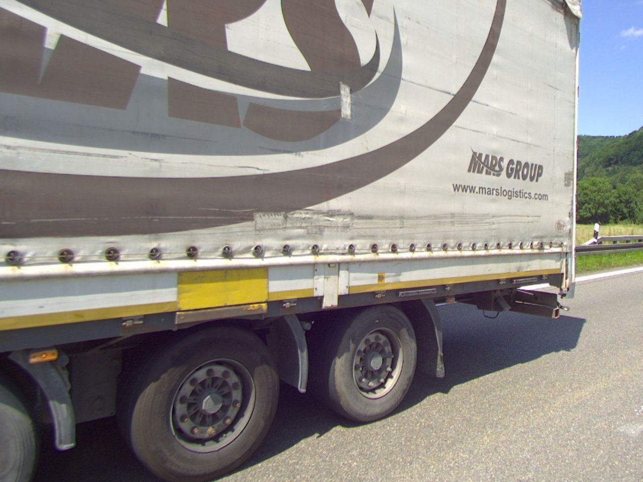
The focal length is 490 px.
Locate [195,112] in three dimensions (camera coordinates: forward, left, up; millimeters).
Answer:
(2727, 680, 673)

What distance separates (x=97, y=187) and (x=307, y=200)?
1209 millimetres

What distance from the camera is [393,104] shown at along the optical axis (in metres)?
3.60

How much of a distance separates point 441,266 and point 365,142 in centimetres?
125

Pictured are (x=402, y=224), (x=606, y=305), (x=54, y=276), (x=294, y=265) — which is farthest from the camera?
(x=606, y=305)

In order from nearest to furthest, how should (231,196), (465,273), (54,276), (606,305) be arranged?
1. (54,276)
2. (231,196)
3. (465,273)
4. (606,305)

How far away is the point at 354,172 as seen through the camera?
3418 millimetres

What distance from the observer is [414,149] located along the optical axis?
12.3ft

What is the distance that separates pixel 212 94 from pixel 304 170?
2.38 ft

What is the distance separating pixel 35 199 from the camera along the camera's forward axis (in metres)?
2.33

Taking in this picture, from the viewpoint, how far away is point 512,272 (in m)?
4.68

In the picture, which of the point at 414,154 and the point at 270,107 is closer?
the point at 270,107

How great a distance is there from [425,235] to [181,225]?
1950 mm

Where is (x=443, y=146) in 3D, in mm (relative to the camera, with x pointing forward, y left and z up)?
(3952, -1008, 748)

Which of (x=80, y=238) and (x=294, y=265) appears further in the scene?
(x=294, y=265)

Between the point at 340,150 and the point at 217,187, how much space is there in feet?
2.89

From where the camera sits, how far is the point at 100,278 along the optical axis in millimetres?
2509

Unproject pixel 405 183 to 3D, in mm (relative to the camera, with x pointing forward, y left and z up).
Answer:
(3699, -640, 426)

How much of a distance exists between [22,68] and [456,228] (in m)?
3.10

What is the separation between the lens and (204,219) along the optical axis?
2.81 meters

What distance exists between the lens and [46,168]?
2344 millimetres

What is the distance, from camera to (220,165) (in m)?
2.84
